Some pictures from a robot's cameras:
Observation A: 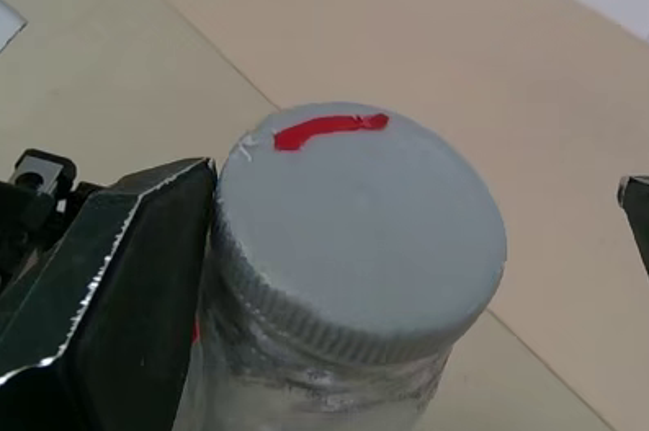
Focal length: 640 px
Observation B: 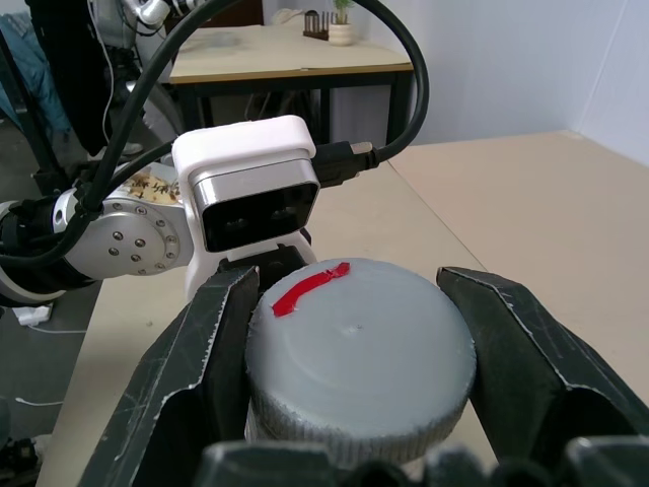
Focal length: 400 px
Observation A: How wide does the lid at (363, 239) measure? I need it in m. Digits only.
0.042
